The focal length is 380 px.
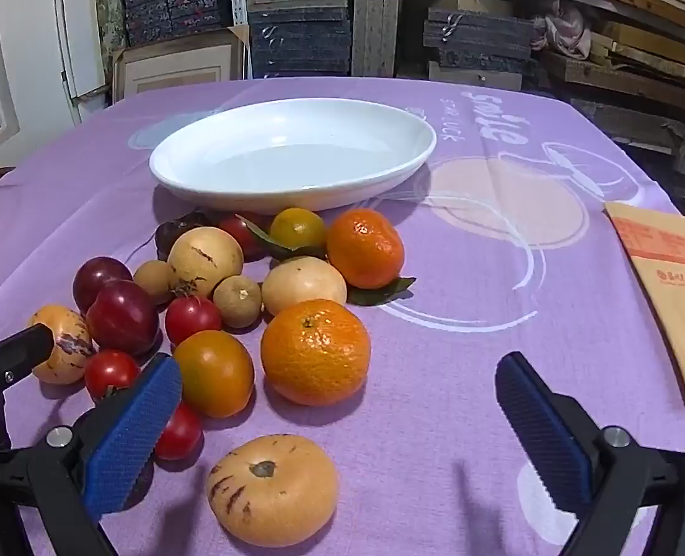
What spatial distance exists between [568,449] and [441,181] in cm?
29.4

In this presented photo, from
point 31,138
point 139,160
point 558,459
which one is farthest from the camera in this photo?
point 31,138

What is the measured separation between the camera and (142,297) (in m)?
0.181

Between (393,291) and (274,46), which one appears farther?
(274,46)

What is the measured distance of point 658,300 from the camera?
19.9cm

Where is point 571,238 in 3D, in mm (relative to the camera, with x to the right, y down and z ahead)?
(183, -29, 264)

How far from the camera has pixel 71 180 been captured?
0.371 meters

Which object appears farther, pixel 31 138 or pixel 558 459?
pixel 31 138

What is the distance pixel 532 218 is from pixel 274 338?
0.237 meters

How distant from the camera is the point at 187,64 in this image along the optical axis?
1214 millimetres

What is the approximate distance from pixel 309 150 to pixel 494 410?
29.7cm

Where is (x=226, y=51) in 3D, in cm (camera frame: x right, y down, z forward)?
(-43.1, -83.2, 118.1)

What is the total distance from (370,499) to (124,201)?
330mm

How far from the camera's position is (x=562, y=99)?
3.670 ft

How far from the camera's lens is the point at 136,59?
1.215m

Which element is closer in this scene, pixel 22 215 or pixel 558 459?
pixel 558 459

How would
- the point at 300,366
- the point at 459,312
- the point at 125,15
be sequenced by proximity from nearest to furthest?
the point at 300,366 → the point at 459,312 → the point at 125,15

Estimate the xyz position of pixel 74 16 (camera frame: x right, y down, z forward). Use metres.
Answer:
(-1.098, -1.037, 0.972)

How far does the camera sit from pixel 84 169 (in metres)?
0.396

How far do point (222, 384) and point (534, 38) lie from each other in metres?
1.522

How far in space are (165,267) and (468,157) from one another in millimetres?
312

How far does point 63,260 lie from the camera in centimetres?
25.2

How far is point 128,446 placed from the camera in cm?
7.1
